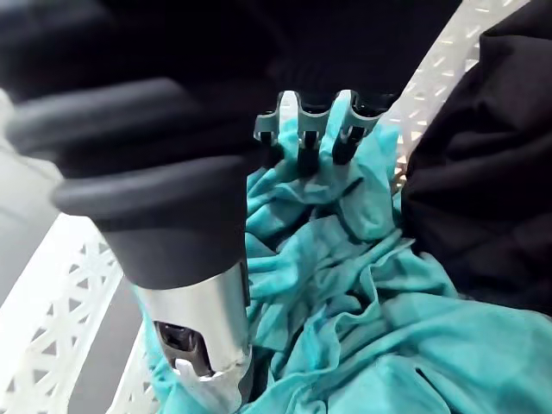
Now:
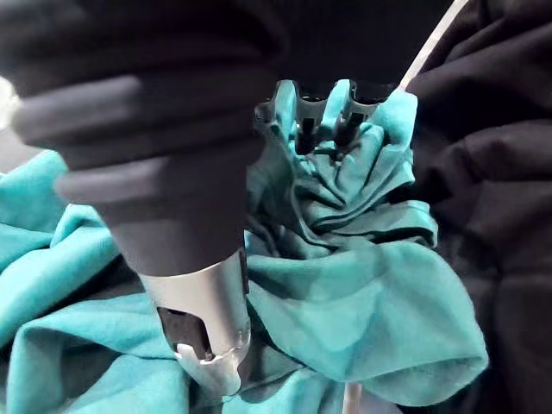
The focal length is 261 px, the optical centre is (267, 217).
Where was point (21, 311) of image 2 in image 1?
out of view
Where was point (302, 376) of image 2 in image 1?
out of view
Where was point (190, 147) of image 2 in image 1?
on the gripper
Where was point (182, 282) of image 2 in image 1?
moved
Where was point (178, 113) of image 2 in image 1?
on the gripper
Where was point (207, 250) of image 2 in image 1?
on the gripper
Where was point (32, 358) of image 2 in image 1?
out of view
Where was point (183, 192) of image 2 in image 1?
on the gripper
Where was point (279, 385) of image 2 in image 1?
out of view
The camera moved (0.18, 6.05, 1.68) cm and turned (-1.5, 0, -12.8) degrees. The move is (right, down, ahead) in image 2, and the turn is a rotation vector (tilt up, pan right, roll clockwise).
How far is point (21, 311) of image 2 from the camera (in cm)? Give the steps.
In image 1: out of view, so can't triangulate
Depth by eye ≈ 9.2 cm
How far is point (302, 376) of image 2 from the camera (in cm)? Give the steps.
In image 1: out of view, so can't triangulate
Depth by eye ≈ 10.5 cm
